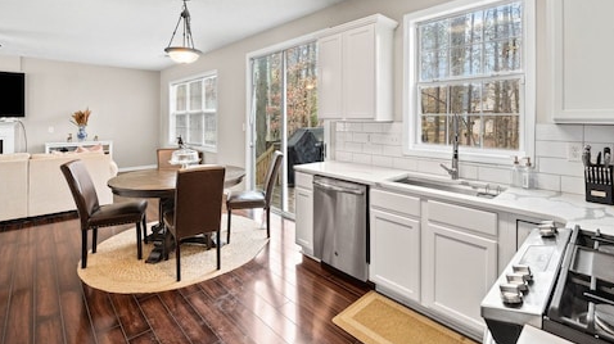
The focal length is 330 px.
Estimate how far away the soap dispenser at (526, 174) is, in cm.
222.5
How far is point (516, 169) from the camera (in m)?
2.303
